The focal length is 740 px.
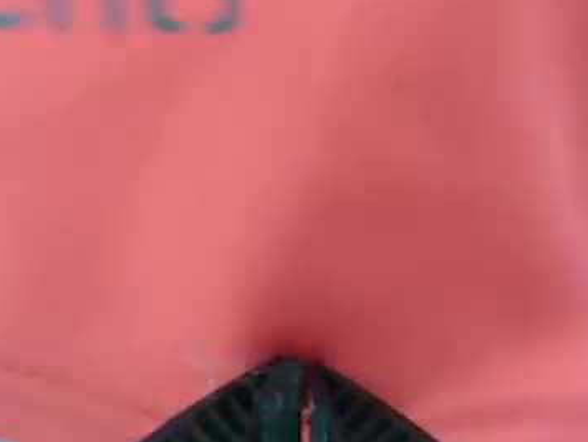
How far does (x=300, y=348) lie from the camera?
148mm

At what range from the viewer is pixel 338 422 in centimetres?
11.6

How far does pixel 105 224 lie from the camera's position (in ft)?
0.482

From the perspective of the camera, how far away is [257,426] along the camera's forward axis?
0.116m

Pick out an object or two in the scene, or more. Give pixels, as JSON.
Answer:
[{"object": "red shirt", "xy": [272, 161]}]

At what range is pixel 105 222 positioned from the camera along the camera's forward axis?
0.147 m
